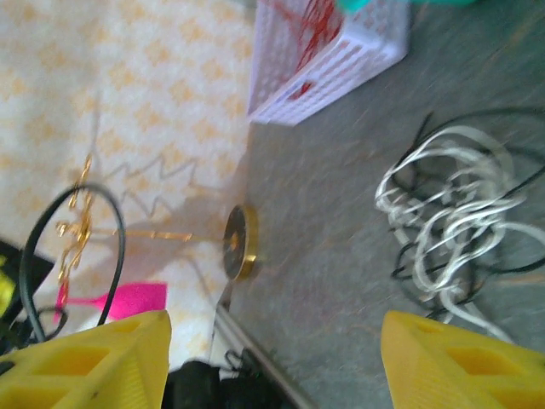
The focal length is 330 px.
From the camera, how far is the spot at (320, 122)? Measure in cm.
It's about 47 centimeters away.
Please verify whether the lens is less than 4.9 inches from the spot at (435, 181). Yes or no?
no
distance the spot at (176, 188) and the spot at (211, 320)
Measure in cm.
Around 32 centimeters.
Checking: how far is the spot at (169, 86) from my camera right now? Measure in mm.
The camera is 732 millimeters from the spot at (169, 86).
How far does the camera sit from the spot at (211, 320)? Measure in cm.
Its depth is about 79 centimeters.
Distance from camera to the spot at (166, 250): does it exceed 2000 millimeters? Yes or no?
no
